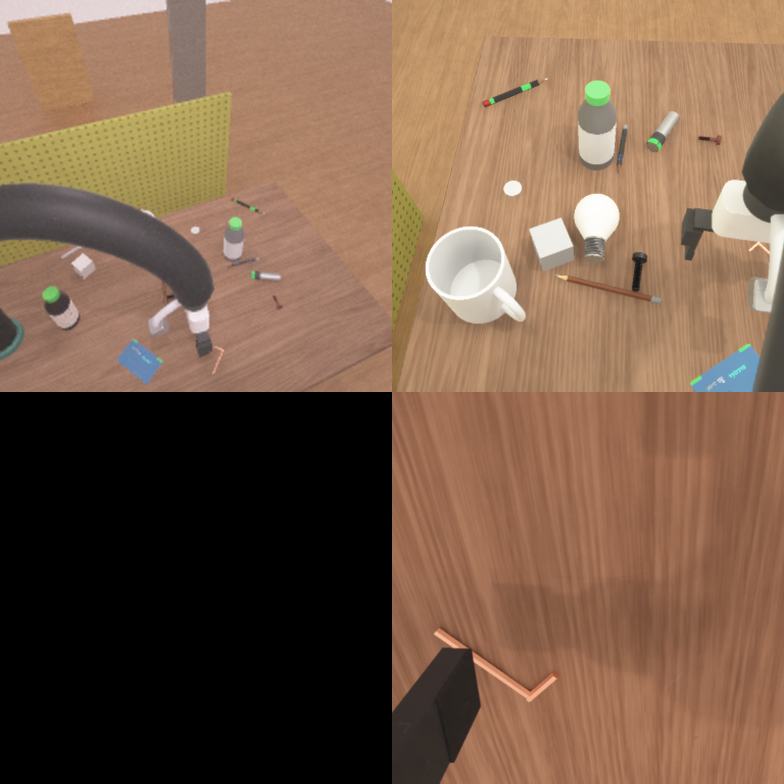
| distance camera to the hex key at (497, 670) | 15.4 centimeters |
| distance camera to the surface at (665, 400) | 10.4 centimeters |
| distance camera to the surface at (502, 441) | 11.4 centimeters |
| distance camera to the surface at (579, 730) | 17.0 centimeters |
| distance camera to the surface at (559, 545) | 12.8 centimeters |
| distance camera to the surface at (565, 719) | 16.7 centimeters |
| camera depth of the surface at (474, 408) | 11.0 centimeters |
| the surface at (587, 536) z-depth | 12.5 centimeters |
